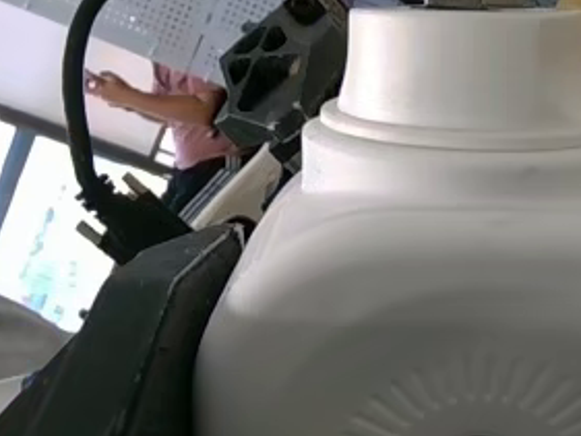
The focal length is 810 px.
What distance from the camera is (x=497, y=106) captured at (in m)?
0.077

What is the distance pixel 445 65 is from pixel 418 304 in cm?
2.3

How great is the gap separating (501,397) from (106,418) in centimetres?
3.5

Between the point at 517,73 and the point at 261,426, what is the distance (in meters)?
0.041

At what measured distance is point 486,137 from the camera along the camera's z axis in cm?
7.7

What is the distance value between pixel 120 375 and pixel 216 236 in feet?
0.086

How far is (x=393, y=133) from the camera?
3.15 inches

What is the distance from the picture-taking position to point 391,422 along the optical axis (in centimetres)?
7.6

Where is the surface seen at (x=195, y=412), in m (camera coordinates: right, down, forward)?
(-0.009, 0.018, 0.080)

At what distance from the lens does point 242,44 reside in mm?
291

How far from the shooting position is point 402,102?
0.080 metres

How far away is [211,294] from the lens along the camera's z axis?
0.089 meters

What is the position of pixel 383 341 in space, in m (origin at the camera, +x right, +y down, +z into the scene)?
(0.009, 0.011, 0.074)

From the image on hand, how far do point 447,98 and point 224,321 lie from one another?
0.030 meters

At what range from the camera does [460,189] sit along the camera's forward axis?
77 mm

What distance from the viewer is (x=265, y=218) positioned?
90mm

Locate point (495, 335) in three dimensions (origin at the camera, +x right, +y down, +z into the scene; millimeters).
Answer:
(19, 11, 72)

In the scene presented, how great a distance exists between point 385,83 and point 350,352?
27 mm
